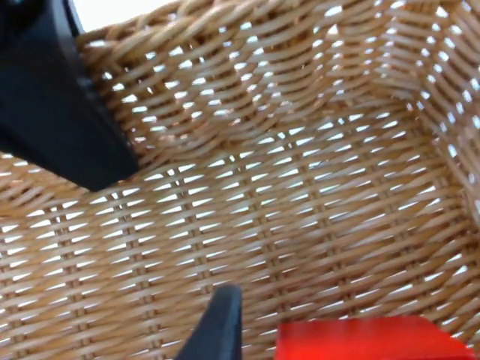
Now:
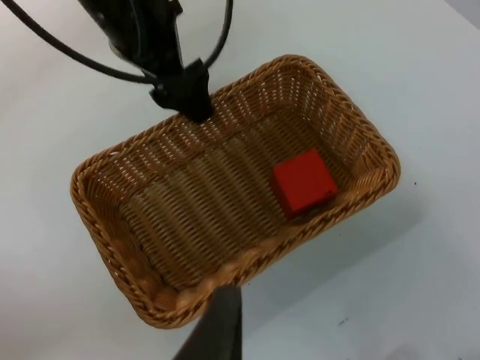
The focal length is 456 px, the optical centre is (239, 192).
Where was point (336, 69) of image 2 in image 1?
out of view
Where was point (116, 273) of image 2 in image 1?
out of view
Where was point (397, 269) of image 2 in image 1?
out of view
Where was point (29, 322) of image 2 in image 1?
out of view
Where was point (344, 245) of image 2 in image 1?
out of view
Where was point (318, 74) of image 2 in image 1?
out of view
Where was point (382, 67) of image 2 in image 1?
out of view
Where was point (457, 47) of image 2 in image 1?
out of view
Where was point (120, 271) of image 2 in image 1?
out of view
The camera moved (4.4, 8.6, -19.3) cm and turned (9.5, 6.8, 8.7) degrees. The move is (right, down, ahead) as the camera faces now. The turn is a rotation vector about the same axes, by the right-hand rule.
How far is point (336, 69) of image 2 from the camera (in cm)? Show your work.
Same point in image 1: out of view, so can't triangulate
Estimated depth ≈ 57.6 cm
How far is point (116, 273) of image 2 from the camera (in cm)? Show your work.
Same point in image 1: out of view, so can't triangulate
Estimated depth ≈ 41.6 cm
